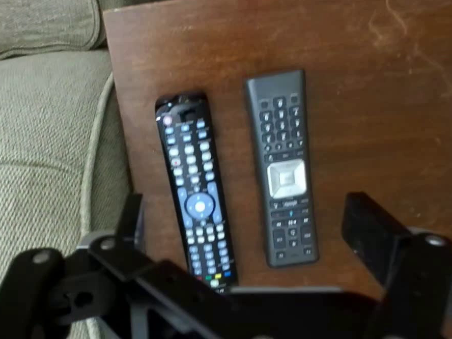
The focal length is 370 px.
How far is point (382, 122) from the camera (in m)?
0.35
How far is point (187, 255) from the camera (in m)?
0.37
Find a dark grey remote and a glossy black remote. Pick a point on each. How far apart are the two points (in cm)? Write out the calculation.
Dark grey remote: at (275, 91), depth ≈ 32.0 cm
Glossy black remote: at (182, 115), depth ≈ 32.8 cm
Offset in the image plane ≈ 8.2 cm
Depth offset = 32.8 - 32.0 = 0.8 cm
Distance = sqrt(offset in the image plane^2 + depth offset^2) = sqrt(8.2^2 + 0.8^2) = 8.2 cm
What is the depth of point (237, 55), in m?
0.33
